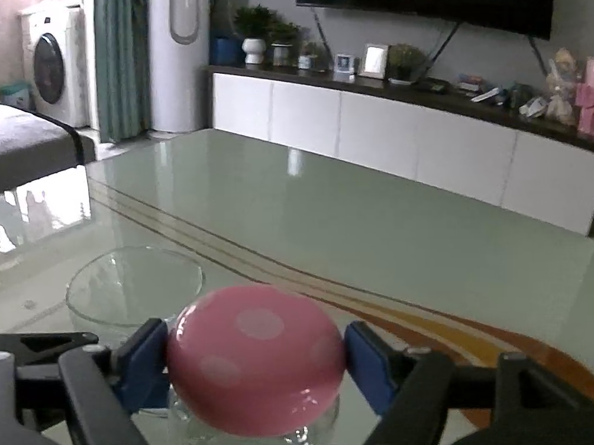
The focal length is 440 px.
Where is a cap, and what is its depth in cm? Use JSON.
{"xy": [256, 360], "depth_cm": 11.9}
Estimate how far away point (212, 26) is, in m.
2.36
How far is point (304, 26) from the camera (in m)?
2.06
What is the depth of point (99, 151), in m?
2.25
